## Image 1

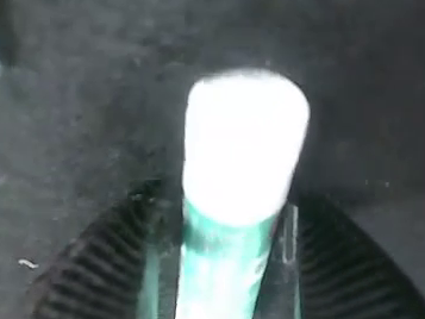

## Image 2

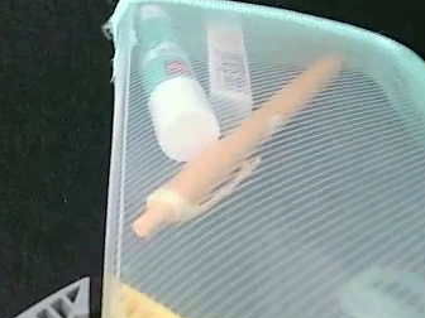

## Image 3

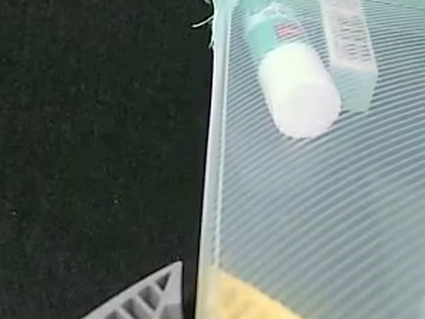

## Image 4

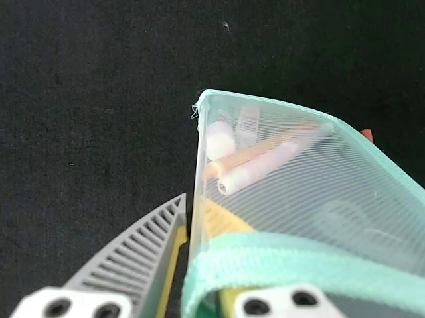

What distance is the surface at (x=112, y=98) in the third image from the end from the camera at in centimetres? 25.4
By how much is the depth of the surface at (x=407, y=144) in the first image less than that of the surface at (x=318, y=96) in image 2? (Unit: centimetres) 10.1
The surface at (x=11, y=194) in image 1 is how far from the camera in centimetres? 13.5
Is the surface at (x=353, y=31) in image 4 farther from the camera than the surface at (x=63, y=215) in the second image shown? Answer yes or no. no
